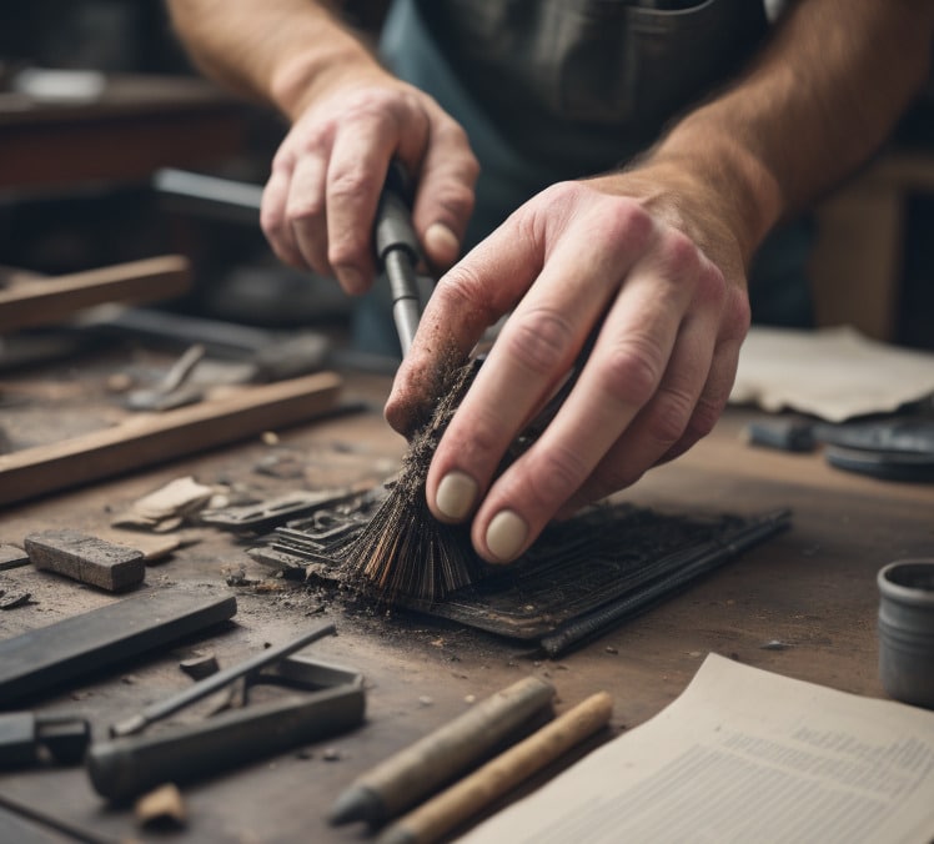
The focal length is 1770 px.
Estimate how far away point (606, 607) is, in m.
0.733
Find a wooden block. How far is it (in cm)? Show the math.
Location: (86, 558)
Edge pixels: (25, 543), (145, 574)
Apparent span = √((145 − 25)² + (574 − 543)²) = 124 px
Actual span ≈ 5.3 cm
Depth = focal length × actual span / apparent span = 1770 × 5.3 / 124 = 75.7 cm
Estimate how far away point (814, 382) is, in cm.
106.6
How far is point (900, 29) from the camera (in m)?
0.974
